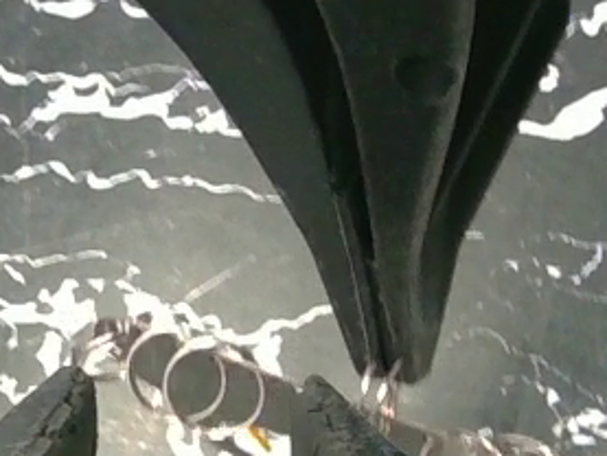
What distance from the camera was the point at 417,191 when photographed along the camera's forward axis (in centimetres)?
14.8

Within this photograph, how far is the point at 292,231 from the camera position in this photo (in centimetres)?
35.5

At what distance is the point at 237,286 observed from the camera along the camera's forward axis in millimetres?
347

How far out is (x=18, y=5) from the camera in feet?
1.48

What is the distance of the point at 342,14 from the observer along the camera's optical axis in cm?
12.1

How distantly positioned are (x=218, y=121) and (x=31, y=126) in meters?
0.09

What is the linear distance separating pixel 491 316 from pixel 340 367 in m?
0.05

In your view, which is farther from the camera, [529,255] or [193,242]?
[193,242]

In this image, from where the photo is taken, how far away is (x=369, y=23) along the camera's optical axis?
12.2 cm

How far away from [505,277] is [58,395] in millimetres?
229

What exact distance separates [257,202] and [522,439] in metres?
0.13

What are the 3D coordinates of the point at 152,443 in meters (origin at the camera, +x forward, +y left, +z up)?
(0.320, 0.052, -0.074)

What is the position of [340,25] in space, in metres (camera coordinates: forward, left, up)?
(0.124, -0.004, 0.026)

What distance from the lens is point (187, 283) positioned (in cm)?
35.1

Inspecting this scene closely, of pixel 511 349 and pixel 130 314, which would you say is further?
pixel 130 314

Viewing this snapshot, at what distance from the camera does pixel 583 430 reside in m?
0.30

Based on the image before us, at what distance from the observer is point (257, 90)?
142 millimetres

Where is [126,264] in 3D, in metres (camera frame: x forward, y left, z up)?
(0.361, 0.069, -0.014)

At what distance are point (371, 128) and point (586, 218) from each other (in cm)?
21.2

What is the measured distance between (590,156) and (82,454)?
0.26 meters
